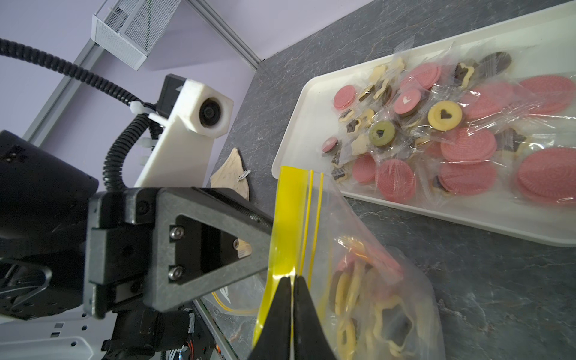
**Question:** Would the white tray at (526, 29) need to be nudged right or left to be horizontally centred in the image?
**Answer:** left

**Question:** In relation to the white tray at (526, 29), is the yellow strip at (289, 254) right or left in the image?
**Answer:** left

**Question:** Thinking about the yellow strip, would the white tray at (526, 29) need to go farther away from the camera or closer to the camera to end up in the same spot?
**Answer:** closer

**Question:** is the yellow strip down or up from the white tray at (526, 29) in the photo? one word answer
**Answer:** down

